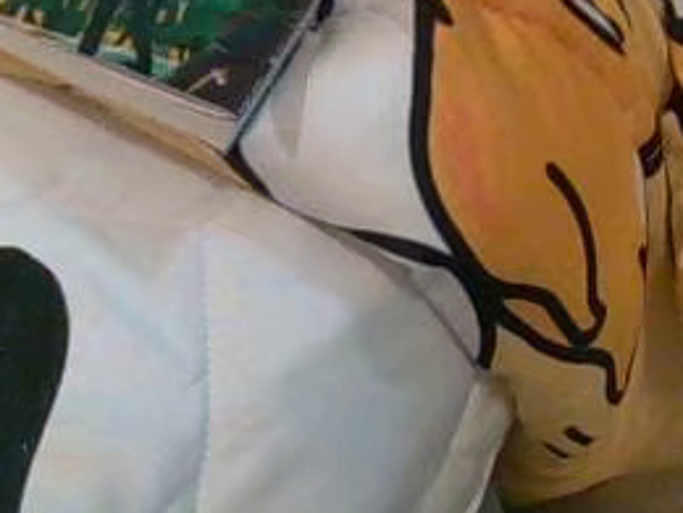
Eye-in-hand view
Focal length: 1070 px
From the viewpoint of this photo, the spot at pixel <495, 80> is 12.3 inches away.
The range from the camera to the spot at pixel <319, 443> is 11.6 inches.
Seen from the camera, the spot at pixel <143, 101> lies at a depth of 10.6 inches.
